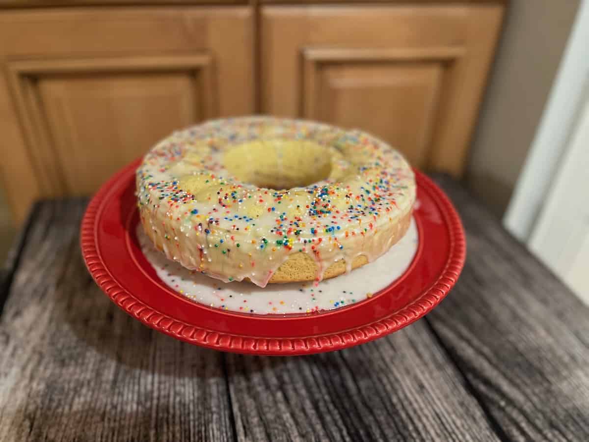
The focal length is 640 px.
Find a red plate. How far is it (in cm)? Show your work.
Position in the image: (258, 329)
Edge pixels: (93, 276), (446, 290)
Size in pixels = √((446 - 93)² + (290 - 276)²) = 353 px
Real size ≈ 27.5 cm
Depth = focal length · real size / size in pixels = 640 · 27.5 / 353 = 49.9 cm
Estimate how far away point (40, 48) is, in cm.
70.1
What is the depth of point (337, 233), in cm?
48.4
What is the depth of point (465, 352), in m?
0.584
